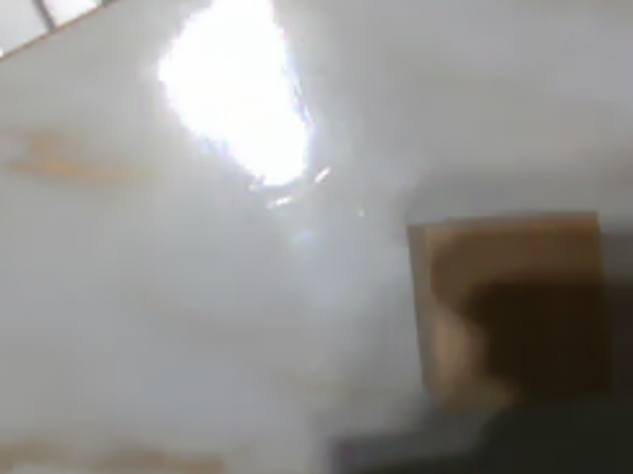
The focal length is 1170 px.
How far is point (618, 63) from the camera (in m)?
0.366
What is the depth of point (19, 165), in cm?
36.3
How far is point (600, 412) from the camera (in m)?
0.373
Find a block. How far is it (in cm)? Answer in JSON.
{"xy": [511, 279], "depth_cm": 32.0}
